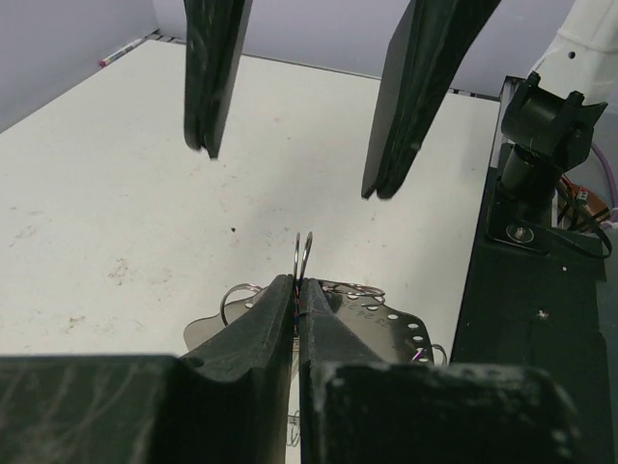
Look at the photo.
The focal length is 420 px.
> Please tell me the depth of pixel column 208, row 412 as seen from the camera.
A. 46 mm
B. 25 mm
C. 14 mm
A. 46 mm
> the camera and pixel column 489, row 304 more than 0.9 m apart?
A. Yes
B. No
B. No
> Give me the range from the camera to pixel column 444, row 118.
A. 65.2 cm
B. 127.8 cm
A. 65.2 cm
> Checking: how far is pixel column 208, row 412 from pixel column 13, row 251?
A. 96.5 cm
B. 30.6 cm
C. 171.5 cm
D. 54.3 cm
D. 54.3 cm
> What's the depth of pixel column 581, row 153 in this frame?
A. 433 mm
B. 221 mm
A. 433 mm
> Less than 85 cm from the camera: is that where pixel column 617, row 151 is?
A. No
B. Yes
B. Yes
